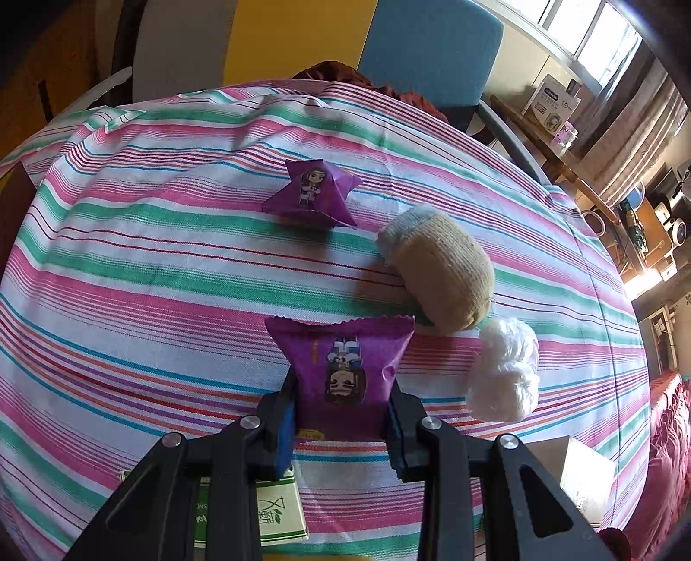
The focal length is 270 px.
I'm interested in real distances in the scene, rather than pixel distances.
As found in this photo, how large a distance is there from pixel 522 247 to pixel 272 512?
0.958 feet

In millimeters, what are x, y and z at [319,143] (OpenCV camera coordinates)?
(-18, -143, 210)

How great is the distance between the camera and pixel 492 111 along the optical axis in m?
0.555

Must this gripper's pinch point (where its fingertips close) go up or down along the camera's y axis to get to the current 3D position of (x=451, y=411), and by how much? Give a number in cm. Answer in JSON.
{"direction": "down", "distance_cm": 2.7}

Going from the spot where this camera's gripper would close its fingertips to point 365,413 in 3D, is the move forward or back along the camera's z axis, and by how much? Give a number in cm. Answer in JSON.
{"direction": "back", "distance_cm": 3.9}

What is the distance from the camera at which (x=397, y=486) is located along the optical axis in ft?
0.357

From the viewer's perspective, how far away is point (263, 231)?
158 millimetres

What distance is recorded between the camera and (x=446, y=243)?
0.441 feet

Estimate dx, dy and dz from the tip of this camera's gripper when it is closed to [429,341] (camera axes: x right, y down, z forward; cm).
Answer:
(5.2, -1.3, 2.2)

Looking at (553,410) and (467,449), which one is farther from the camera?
(553,410)

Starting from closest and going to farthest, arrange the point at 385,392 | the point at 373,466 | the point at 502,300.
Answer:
1. the point at 385,392
2. the point at 373,466
3. the point at 502,300

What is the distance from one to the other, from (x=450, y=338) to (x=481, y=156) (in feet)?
0.941

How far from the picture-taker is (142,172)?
0.511ft

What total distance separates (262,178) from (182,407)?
0.162m

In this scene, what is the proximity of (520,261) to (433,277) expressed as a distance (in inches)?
5.86

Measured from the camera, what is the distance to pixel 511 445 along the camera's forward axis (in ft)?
0.206

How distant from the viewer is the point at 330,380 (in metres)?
0.092

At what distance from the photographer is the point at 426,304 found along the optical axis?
14.3 centimetres

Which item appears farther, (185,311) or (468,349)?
(468,349)

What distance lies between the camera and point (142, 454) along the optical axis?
8.5 centimetres

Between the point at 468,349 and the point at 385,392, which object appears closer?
the point at 385,392

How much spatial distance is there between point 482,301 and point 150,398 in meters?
0.179

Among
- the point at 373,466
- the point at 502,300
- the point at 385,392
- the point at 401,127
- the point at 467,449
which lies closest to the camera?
the point at 467,449

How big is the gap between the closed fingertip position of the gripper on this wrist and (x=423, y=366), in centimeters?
4.8

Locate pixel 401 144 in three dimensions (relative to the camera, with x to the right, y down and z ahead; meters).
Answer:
(0.064, -0.163, 0.236)

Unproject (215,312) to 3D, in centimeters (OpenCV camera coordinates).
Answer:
(-6.5, 0.6, 12.9)

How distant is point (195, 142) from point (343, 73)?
0.359 metres
